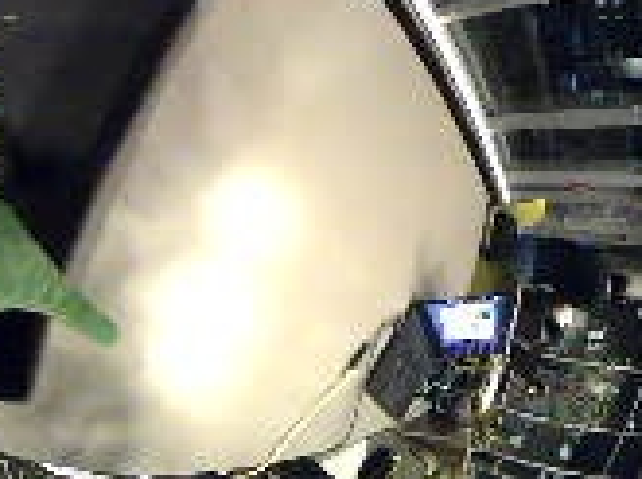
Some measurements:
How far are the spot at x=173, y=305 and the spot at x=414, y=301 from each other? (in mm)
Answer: about 613 millimeters
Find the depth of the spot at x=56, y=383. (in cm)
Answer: about 22.5 centimeters
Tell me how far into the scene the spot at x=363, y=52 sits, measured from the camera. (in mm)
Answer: about 474 millimeters
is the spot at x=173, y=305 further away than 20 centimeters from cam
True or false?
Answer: true
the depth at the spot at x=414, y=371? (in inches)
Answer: about 32.7 inches
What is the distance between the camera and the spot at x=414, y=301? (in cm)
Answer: about 76.0 centimeters
